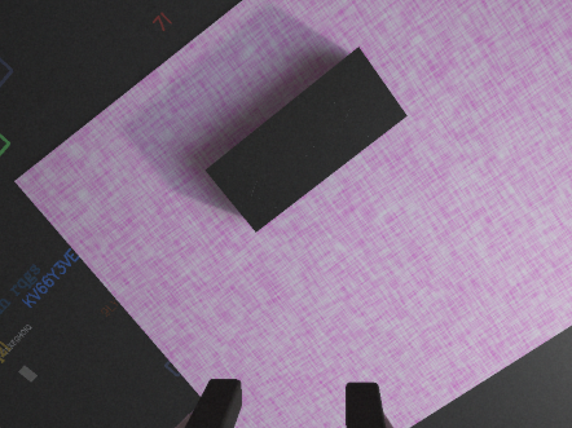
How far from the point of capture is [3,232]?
0.363m

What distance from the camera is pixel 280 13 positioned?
1.055 ft

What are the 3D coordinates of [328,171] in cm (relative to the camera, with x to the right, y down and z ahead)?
(2.9, -2.9, 30.3)

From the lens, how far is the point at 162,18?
330mm

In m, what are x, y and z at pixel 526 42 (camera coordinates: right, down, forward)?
(0.171, -0.122, 0.311)

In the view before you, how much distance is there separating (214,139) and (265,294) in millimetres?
124

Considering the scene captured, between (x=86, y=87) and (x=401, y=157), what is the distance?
233 mm

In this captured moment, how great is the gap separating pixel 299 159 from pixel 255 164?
0.030 metres

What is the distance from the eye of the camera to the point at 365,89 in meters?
0.294

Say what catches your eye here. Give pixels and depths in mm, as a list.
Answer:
- block (307,140): 301 mm

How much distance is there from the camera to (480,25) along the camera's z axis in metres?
0.312

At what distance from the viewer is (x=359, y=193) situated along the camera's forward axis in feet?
1.102

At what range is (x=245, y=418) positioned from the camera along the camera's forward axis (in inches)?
14.61

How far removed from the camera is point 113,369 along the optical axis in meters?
0.374
